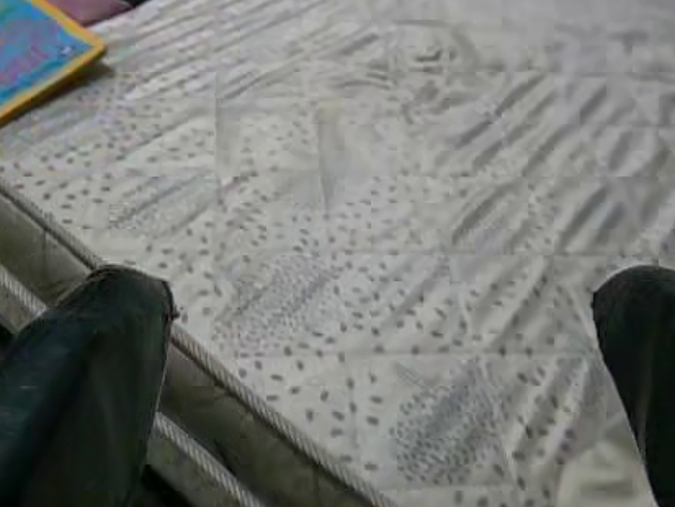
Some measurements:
| point <170, 74> depth (from camera) | 0.695 metres. |
| point <241, 10> or point <363, 493> nearer camera | Point <363, 493>. |
| point <241, 10>–point <170, 74> distance | 0.157 metres. |
| more distant: point <237, 183> or point <303, 450> | Point <237, 183>. |
| lens-to-point <491, 450> distance | 0.442 metres. |
| point <188, 26> depth value | 0.764 metres. |
